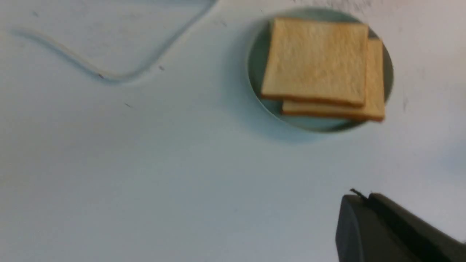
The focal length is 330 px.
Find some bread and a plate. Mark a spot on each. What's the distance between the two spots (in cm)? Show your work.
Bread: at (316, 63), depth ≈ 36.9 cm
Plate: at (313, 124), depth ≈ 37.1 cm
Offset across the image ≈ 6.9 cm
Depth offset = 37.1 - 36.9 = 0.2 cm
Distance = √(offset across the image² + depth offset²) = √(6.9² + 0.2²) = 6.9 cm
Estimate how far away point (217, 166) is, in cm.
34.5
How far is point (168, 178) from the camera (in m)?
0.335
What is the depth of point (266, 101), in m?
0.369
